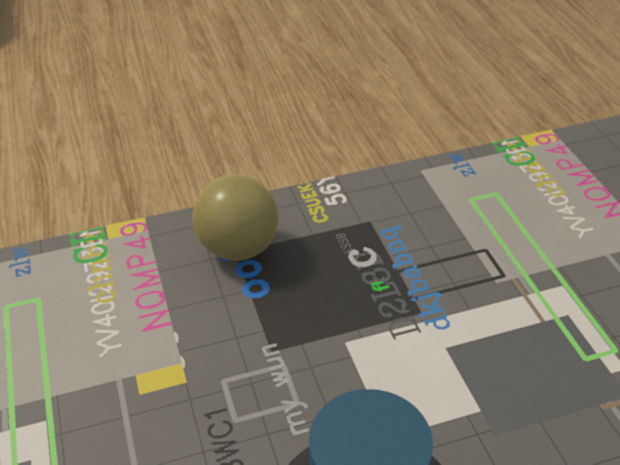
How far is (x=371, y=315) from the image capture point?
38.9cm

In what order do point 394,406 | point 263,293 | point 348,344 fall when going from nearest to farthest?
point 394,406, point 348,344, point 263,293

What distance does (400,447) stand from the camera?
7.76 inches

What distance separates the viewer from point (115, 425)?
0.35m

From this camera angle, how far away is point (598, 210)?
441mm

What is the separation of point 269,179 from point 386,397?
1.45 meters

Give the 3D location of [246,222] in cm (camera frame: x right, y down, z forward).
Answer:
(-3.0, -0.5, 39.0)

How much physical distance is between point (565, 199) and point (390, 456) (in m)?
0.29

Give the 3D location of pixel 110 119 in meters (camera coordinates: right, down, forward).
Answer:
(-0.439, -0.249, 1.811)

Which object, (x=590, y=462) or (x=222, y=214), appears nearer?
(x=590, y=462)

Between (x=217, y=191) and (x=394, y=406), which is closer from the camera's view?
(x=394, y=406)

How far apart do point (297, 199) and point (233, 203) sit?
0.230ft

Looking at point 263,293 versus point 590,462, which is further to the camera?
point 263,293

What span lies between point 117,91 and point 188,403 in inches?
64.55

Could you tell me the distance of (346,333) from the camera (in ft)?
1.25

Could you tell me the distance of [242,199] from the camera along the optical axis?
1.284ft

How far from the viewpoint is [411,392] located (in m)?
0.36

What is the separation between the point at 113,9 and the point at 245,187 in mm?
1952

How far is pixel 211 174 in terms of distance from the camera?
1.66m

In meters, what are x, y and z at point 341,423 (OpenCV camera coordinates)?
(0.008, 0.047, 0.202)

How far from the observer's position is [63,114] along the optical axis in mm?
1829

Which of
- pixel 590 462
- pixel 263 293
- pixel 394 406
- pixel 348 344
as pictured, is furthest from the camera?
pixel 263 293
